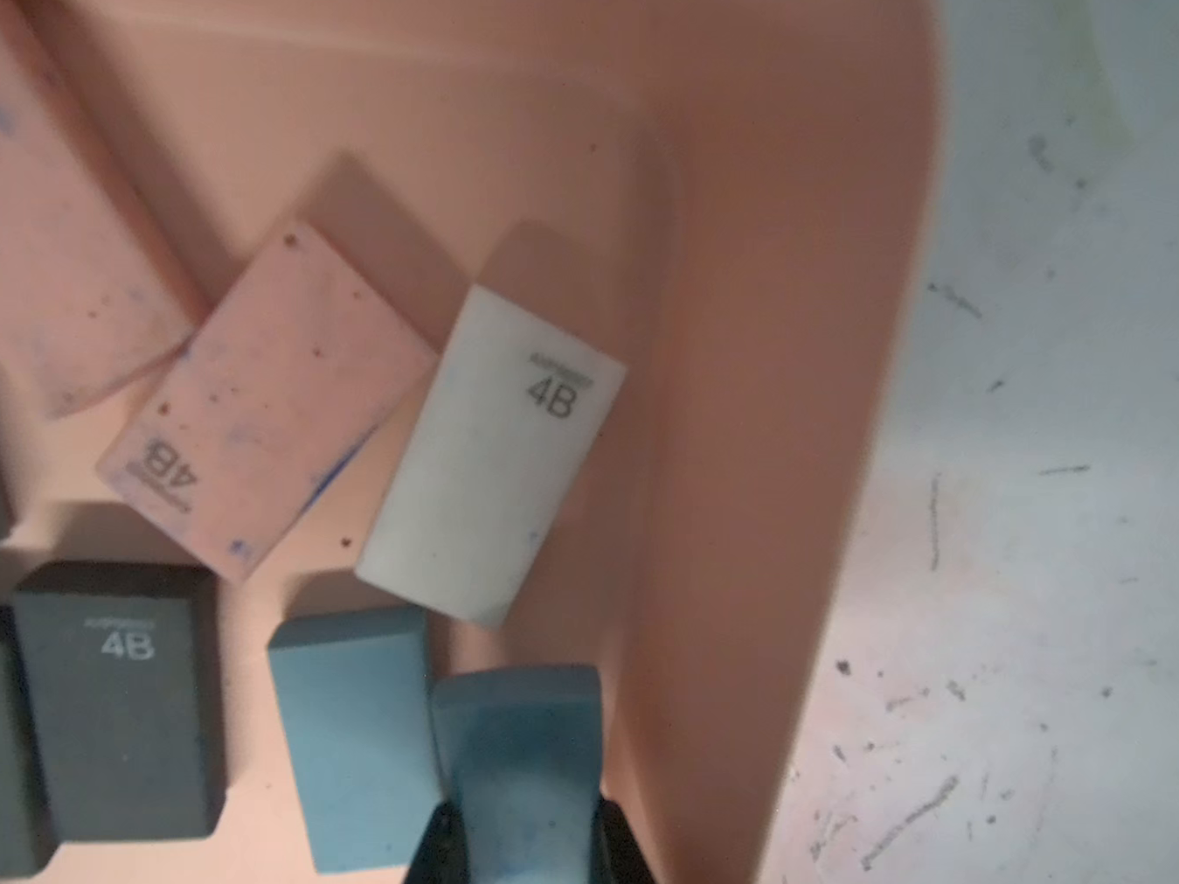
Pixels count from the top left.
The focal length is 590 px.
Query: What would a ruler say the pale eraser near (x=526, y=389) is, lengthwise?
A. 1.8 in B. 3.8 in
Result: A.
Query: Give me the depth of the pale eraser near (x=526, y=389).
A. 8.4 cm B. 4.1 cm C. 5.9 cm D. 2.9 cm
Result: A.
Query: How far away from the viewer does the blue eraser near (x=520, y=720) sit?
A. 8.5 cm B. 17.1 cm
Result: A.
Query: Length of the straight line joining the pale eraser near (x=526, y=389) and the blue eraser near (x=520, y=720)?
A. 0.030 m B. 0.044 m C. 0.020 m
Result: B.
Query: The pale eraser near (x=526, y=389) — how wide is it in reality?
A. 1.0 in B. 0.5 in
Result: A.
